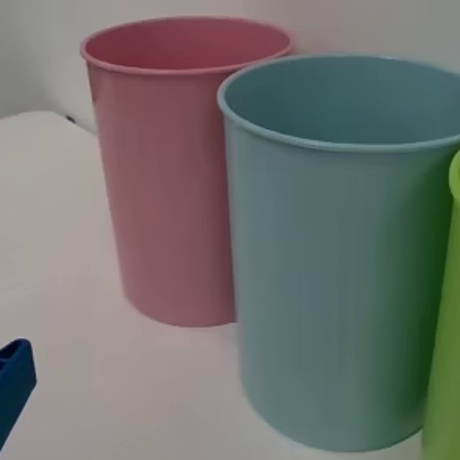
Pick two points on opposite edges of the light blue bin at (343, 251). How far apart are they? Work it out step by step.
True size ~ 26.5 cm
Edges: (278, 431), (369, 57)
Apparent size = sqrt((369 - 278)**2 + (431 - 57)**2) = 385 px
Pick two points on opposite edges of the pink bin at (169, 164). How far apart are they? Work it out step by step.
True size ~ 26.7 cm
Edges: (187, 17), (187, 326)
Apparent size = 326 - 17 = 309 px
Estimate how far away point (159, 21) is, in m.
0.538
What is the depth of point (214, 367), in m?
0.470
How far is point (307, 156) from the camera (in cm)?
30.2
